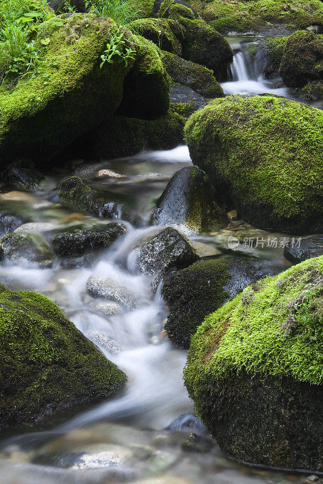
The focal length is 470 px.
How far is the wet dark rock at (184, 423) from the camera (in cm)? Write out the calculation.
Endpoints: (165, 428), (204, 430)
Actual size ≈ 24.6 cm
Apparent size = √((204 − 165)² + (430 − 428)²) = 39 px
Distance = focal length × actual size ÷ apparent size = 470 × 24.6 ÷ 39 = 296.5 cm
